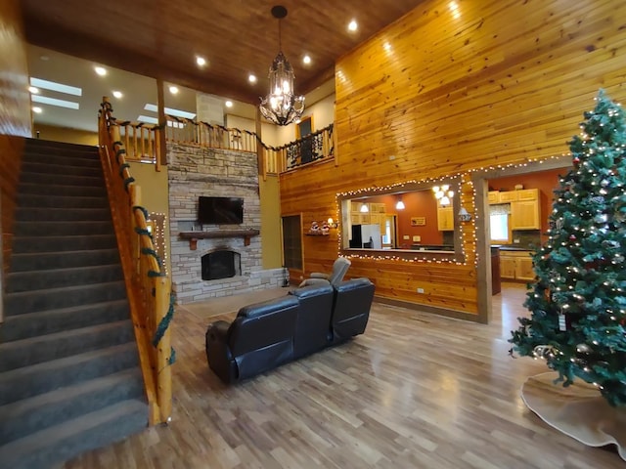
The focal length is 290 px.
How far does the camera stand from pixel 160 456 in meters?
2.02

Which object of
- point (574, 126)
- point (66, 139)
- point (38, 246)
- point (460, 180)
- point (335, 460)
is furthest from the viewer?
point (66, 139)

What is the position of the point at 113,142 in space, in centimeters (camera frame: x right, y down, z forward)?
(-237, -110, 349)

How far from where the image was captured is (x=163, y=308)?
2271 millimetres

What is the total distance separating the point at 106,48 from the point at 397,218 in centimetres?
882

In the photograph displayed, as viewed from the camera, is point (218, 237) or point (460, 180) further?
point (218, 237)

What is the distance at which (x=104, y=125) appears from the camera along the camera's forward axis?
487 centimetres

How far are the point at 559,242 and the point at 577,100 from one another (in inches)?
102

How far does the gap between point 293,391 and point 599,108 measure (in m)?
3.61

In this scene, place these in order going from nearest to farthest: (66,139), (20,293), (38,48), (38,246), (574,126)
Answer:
(20,293), (38,246), (574,126), (38,48), (66,139)

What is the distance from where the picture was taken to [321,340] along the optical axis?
11.9 feet

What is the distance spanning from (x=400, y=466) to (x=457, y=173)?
4383 mm

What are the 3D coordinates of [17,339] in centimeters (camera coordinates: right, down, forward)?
(-244, 87, 241)

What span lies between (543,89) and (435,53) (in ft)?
6.29

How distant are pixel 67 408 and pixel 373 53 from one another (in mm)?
7199

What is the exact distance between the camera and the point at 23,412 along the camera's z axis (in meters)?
1.97

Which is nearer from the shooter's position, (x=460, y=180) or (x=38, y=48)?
(x=460, y=180)

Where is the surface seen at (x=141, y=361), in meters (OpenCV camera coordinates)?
(-1.47, 1.09, 2.51)

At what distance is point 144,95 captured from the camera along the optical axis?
853 centimetres

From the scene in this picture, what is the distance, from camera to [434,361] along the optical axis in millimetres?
3398

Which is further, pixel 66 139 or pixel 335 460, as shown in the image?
pixel 66 139

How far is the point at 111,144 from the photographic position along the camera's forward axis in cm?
390

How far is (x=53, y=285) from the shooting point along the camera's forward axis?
9.38 ft
